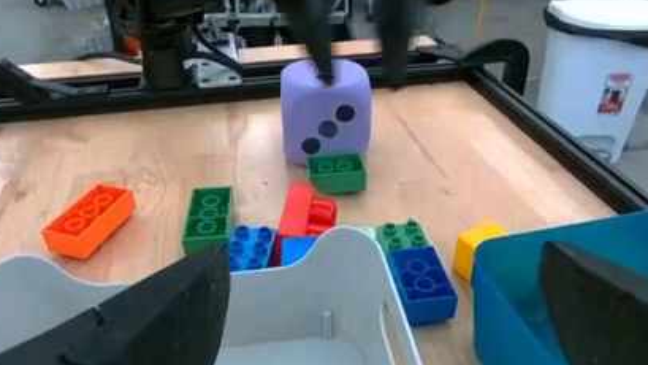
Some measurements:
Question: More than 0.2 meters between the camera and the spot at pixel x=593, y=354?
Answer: No

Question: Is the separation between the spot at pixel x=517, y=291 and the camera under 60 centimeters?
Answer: Yes

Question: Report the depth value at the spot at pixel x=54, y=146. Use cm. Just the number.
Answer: 51.6

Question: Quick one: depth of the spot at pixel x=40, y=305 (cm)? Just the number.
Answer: 26.3

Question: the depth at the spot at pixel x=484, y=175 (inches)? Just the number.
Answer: 18.3

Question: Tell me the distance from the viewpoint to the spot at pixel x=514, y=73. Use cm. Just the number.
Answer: 65.8

